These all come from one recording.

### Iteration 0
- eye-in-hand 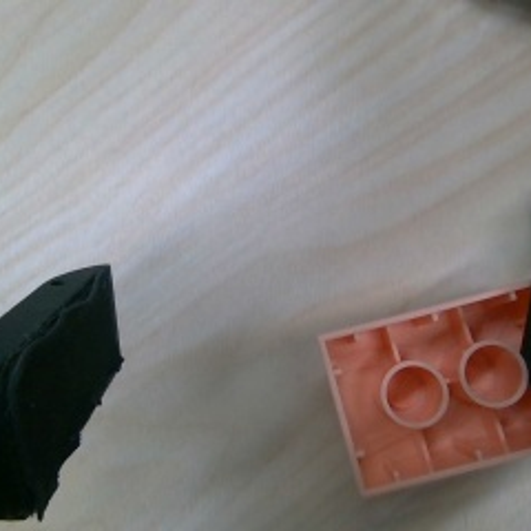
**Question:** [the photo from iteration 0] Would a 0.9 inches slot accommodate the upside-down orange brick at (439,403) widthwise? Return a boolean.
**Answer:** false


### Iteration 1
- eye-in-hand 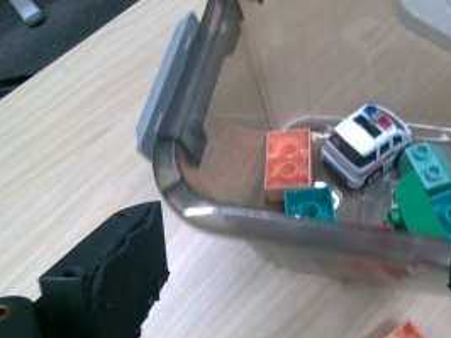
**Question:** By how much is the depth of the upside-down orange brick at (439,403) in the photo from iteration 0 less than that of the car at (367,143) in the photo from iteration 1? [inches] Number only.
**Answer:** 5.3

